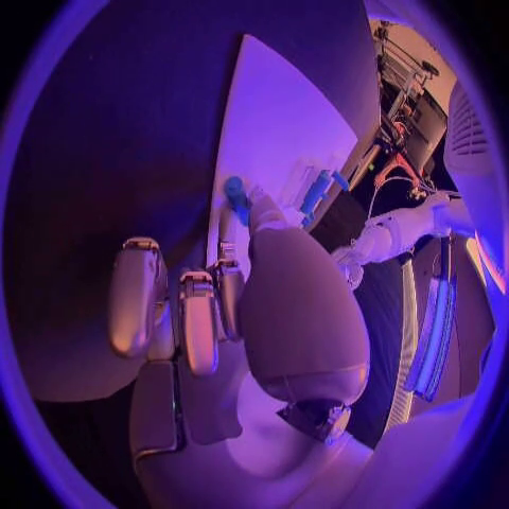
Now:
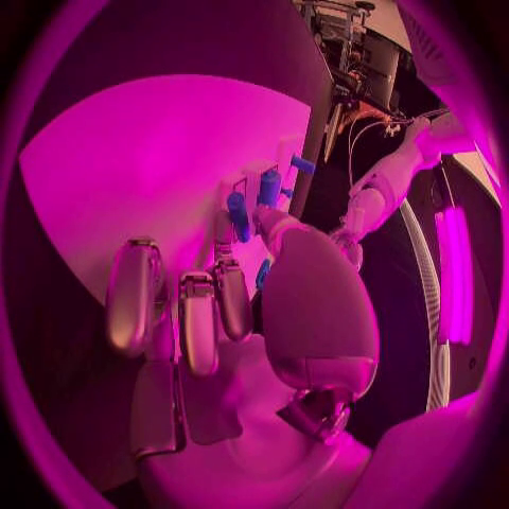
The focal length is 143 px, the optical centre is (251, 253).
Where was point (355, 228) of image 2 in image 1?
[363, 252]
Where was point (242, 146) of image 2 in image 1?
[315, 144]
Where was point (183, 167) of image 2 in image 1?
[292, 135]
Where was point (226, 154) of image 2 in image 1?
[308, 143]
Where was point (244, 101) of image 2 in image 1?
[328, 117]
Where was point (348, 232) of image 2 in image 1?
[355, 253]
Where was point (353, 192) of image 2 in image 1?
[369, 223]
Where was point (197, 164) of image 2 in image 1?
[296, 139]
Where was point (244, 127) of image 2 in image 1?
[321, 133]
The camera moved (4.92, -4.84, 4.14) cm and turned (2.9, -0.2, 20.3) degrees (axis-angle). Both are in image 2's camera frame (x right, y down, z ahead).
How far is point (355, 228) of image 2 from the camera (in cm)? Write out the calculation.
In image 1: (363, 252)
Lens distortion: too large to triangulate
Estimated depth ≈ 29.9 cm
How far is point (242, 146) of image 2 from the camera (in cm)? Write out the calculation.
In image 1: (315, 144)
Lens distortion: too large to triangulate
Estimated depth ≈ 11.7 cm
